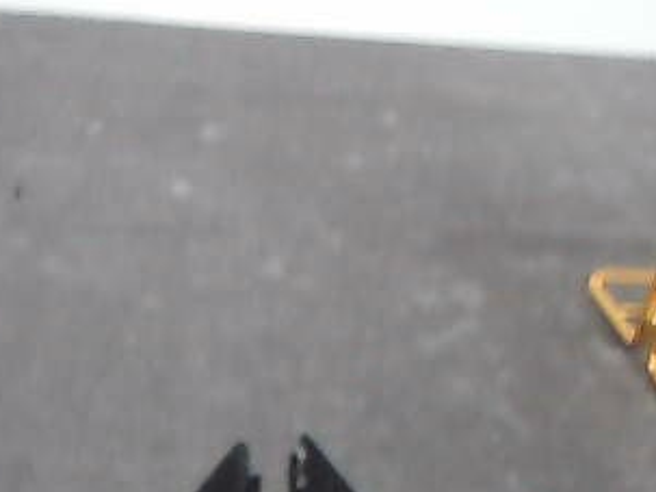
Query: Which has the lower depth value, the surface at <237, 250> or the surface at <40, 447>?
Result: surface at <40, 447>
Query: The surface at <388, 432> and the surface at <176, 246>: which is further from the camera?
Result: surface at <176, 246>
Query: Is the surface at <293, 399> further away from the camera than the surface at <470, 141>?
Result: No
Query: Give the 3D distance separating the surface at <293, 399> and the surface at <388, 432>. (Unit: cm) Number only.
Result: 3.6
Query: How far away does the surface at <133, 252> sit from the point where this was shot? (Unit: cm) Number only.
Result: 42.2
Query: Length of the straight line joining the surface at <176, 246> and the surface at <40, 447>? (Unit: cm) Number only.
Result: 13.9
